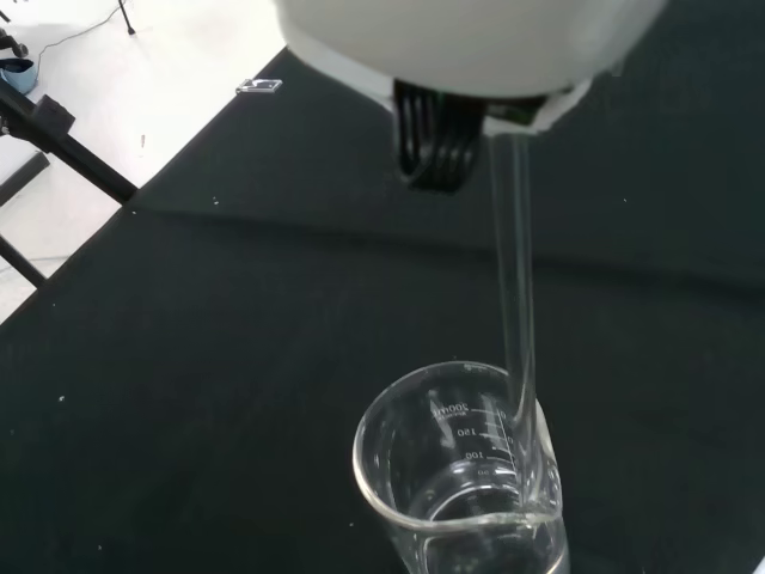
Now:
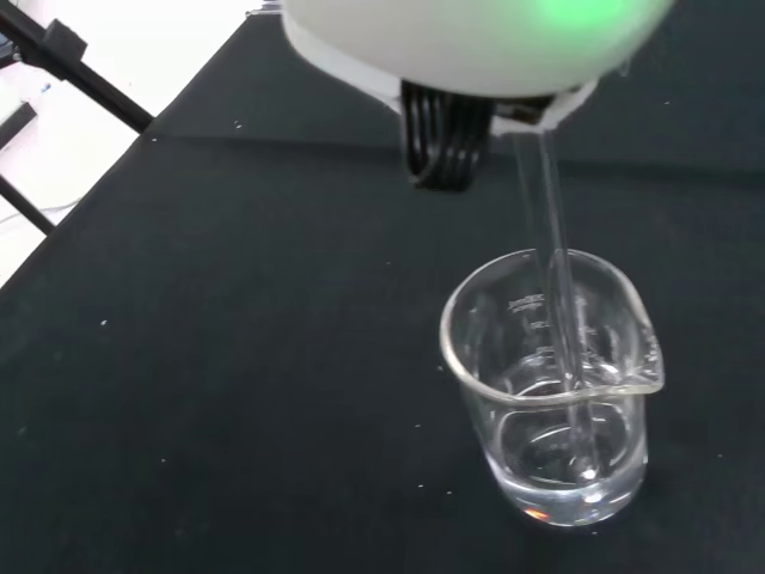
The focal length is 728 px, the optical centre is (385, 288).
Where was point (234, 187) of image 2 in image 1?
[204, 263]
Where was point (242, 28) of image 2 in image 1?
[231, 103]
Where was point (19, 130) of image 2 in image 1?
[32, 178]
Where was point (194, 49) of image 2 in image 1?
[206, 107]
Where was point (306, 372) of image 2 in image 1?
[250, 460]
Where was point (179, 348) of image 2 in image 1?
[130, 428]
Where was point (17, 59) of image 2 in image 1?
[5, 132]
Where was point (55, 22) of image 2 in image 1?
[45, 97]
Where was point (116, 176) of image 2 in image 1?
[93, 246]
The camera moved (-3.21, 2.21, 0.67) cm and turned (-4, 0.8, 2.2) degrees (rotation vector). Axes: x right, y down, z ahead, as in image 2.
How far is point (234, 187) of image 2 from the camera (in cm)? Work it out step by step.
Match in image 1: (204, 263)
Lens distortion: small
Without the rotation = (204, 263) rotated by (4, -0.8, -2.2) degrees = (191, 219)
Disparity in x = 191 - 234 = -43 px
Pixels from centre = 191 - 385 = -194 px
Depth = (focal length * move right - pixels from centre * move ahead) / disparity = (728 * (-3.21) - (-194) * 0.67) / (-43) = (-2336.88 - (-129.98)) / (-43) = -2206.9 / (-43) = 51.3 cm
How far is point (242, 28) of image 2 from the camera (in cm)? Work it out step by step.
Match in image 1: (231, 103)
Lens distortion: small
Without the rotation = (231, 103) rotated by (4, -0.8, -2.2) degrees = (209, 54)
Disparity in x = 209 - 242 = -33 px
Pixels from centre = 209 - 385 = -176 px
Depth = (focal length * move right - pixels from centre * move ahead) / disparity = (728 * (-3.21) - (-176) * 0.67) / (-33) = (-2336.88 - (-117.92)) / (-33) = -2218.96 / (-33) = 67.2 cm
